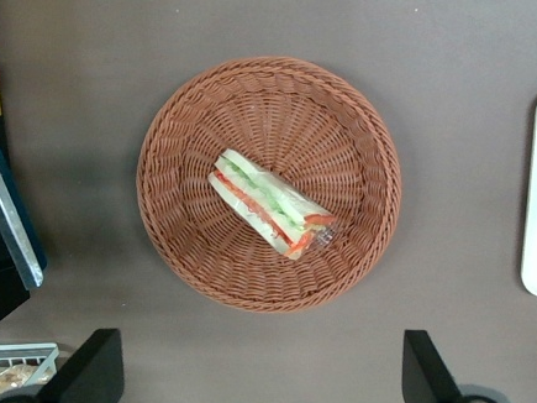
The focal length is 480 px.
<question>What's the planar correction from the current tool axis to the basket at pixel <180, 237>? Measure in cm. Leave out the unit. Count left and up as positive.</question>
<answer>(+13.0, -8.0)</answer>
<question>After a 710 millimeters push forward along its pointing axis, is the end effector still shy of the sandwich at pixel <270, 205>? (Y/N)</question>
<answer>N</answer>
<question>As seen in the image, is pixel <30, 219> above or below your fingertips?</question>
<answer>above</answer>
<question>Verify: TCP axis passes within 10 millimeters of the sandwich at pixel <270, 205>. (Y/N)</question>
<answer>N</answer>
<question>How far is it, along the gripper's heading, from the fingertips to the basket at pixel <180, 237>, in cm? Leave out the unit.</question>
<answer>40.1</answer>
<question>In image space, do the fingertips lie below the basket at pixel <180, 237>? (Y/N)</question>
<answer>Y</answer>
